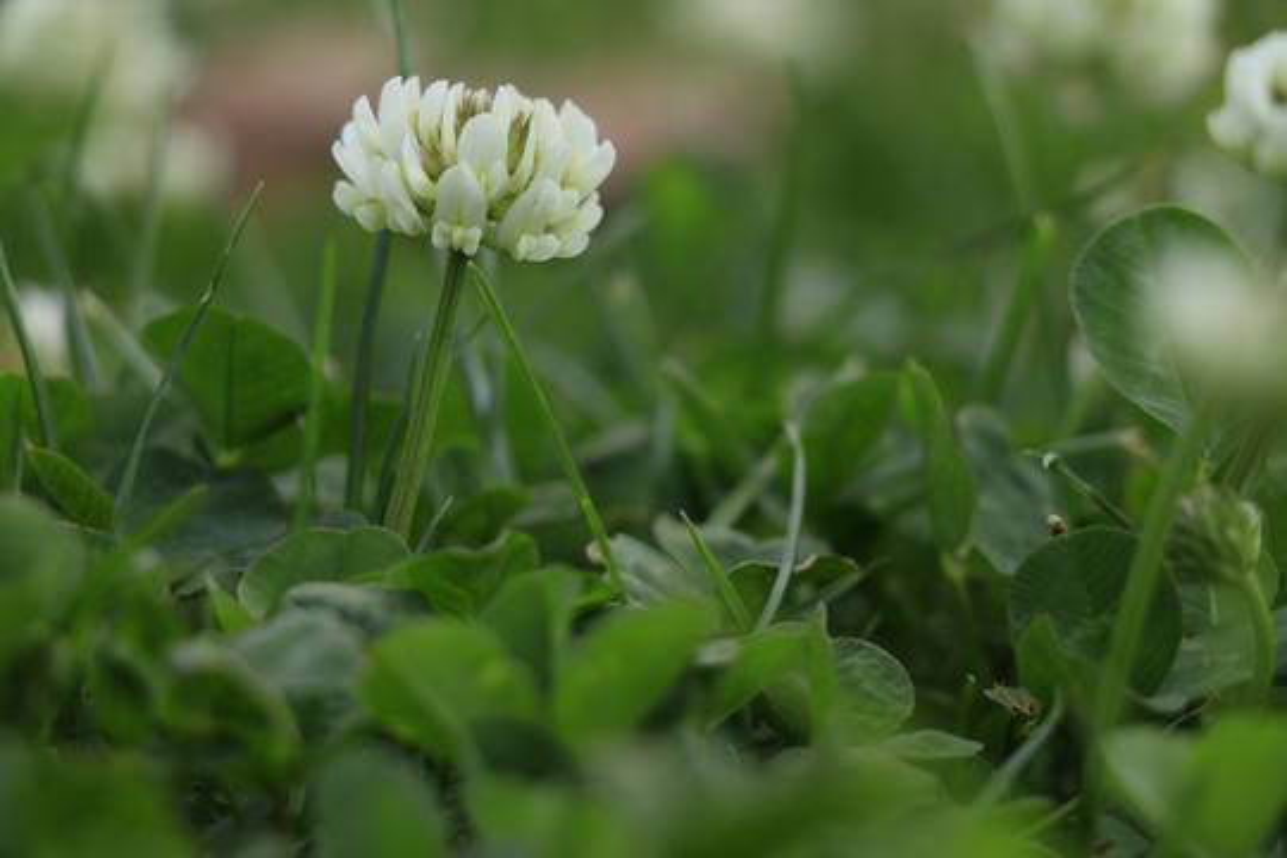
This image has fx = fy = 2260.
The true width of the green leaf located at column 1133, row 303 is 14 millimeters.
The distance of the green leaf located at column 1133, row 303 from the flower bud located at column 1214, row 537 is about 31 millimeters.
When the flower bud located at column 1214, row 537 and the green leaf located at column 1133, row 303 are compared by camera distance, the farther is the green leaf.
